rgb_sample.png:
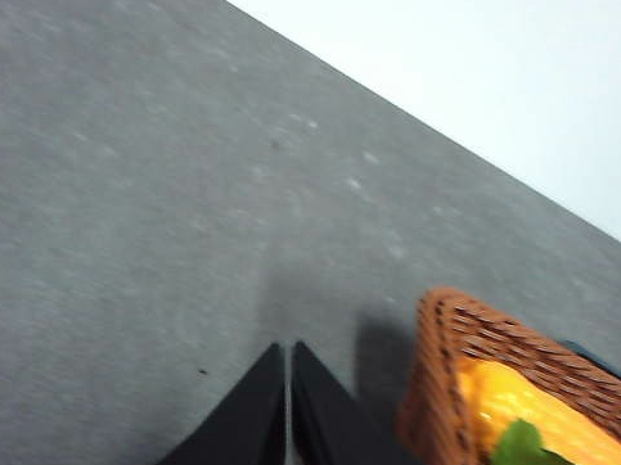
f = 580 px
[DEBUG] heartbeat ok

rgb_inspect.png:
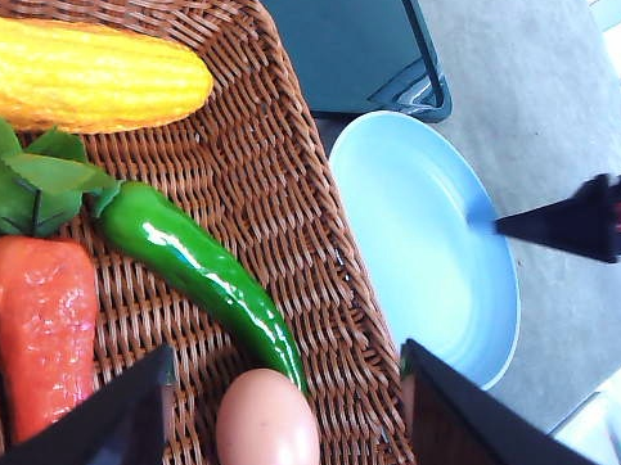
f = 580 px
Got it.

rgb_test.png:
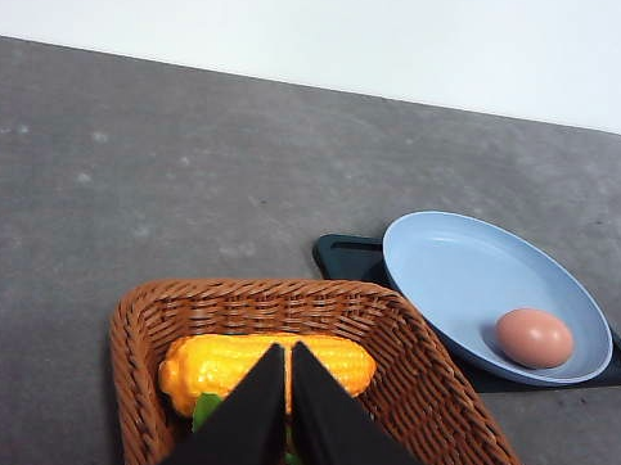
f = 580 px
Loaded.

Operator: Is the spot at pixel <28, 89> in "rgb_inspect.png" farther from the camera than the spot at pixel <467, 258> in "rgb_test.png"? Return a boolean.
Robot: false
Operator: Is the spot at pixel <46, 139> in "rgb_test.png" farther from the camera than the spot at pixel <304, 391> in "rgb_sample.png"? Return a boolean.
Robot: true
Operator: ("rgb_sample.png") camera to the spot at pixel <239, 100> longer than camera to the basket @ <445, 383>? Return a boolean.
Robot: true
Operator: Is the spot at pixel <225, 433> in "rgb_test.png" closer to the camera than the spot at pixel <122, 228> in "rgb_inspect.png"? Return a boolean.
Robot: true
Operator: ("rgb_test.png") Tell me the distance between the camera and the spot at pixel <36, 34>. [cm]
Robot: 66.8
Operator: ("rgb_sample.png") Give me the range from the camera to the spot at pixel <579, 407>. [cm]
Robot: 34.4
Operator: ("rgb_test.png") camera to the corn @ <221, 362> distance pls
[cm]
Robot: 30.7
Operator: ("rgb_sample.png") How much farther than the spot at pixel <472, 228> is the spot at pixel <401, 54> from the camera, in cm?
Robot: 13.5
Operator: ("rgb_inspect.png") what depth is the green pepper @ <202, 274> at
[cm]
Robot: 25.8
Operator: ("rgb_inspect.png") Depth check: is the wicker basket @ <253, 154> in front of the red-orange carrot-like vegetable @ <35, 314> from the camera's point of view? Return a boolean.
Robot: false
